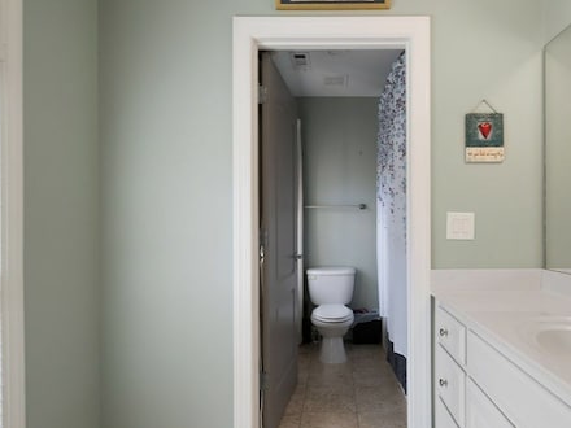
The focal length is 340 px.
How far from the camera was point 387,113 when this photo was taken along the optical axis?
8.73 ft

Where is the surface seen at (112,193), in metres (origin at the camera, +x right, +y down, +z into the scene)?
(-0.85, -0.10, 1.78)

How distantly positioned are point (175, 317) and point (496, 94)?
1.92 meters

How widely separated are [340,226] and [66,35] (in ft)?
8.38

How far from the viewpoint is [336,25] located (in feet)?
5.51

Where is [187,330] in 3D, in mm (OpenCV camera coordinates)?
(-480, 581, 1734)

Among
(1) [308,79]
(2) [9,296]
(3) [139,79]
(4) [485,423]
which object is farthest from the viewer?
(1) [308,79]

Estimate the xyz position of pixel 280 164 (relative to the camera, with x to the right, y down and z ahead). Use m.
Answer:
(-0.02, -0.31, 2.15)

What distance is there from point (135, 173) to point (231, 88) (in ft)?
2.08

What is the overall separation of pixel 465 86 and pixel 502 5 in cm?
43

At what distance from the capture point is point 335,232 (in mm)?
3453

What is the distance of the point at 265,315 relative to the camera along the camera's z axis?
1.84 m

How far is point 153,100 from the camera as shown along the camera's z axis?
1.78 meters

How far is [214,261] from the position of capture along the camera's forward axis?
1.74 metres

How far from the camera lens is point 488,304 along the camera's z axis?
1.34 metres

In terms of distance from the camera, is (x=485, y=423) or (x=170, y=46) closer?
(x=485, y=423)

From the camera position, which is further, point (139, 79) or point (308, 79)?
point (308, 79)

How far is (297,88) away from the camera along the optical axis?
3.35 m

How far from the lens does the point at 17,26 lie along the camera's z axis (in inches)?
52.9

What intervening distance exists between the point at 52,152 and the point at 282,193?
1.16 metres

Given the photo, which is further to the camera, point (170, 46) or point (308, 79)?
point (308, 79)

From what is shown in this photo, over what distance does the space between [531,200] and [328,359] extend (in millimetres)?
1993

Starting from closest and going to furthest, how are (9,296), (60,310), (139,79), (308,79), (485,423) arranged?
(485,423) → (9,296) → (60,310) → (139,79) → (308,79)
